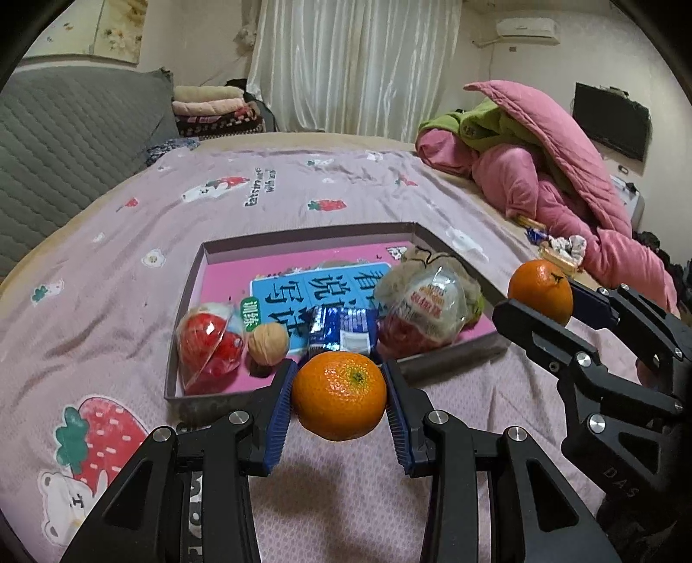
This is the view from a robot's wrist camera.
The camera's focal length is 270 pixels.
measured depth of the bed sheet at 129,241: 12.7 inches.
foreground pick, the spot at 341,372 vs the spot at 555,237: The spot at 341,372.
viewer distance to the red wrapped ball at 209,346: 6.1 inches.
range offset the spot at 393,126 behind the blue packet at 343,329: 90.1 inches.
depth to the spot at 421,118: 96.3 inches.
